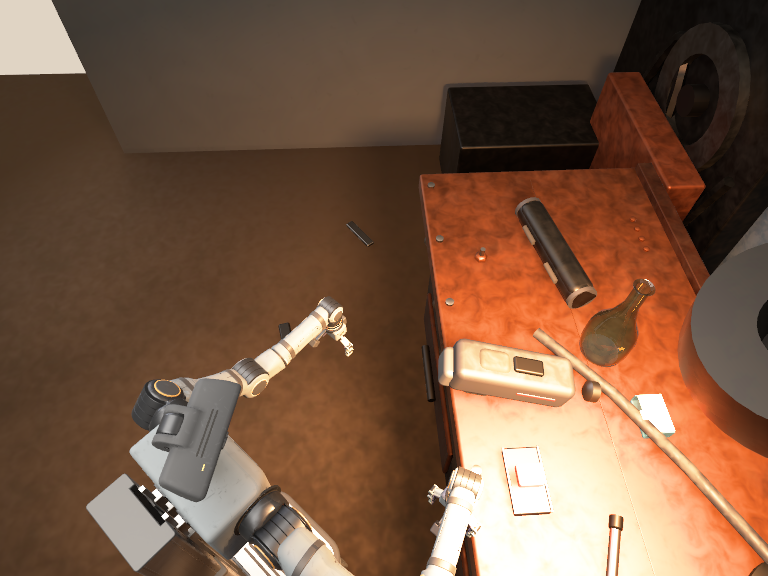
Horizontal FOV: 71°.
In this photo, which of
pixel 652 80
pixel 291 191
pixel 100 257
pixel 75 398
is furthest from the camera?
pixel 291 191

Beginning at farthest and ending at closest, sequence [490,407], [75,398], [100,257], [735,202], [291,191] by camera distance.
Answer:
[291,191], [100,257], [75,398], [735,202], [490,407]

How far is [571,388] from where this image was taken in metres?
1.531

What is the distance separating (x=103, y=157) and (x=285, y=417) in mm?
2288

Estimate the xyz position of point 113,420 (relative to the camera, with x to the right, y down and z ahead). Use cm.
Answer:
(-126.4, 61.9, 252.8)

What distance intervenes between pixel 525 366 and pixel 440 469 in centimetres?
107.8

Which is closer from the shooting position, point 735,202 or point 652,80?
point 735,202

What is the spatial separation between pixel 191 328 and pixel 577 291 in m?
1.961

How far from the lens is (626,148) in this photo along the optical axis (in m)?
2.615

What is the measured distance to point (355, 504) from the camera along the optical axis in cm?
232.3

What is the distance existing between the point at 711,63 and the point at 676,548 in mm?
2045

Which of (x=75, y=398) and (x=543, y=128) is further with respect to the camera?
(x=543, y=128)

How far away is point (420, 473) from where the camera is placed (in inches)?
94.63

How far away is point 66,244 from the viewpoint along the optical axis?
3150 millimetres

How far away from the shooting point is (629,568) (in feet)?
4.525

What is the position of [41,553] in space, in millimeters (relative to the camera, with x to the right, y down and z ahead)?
(-1390, 1077, 2194)

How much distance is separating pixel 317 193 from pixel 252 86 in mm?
742

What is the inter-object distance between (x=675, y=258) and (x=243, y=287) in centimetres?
210.2

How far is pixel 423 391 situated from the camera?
2.636 m

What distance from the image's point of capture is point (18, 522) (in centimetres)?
226.2

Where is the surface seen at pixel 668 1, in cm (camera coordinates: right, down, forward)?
(141.0, -142.0, 268.0)

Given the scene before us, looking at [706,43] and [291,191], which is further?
[291,191]

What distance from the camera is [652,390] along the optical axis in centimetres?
167.1
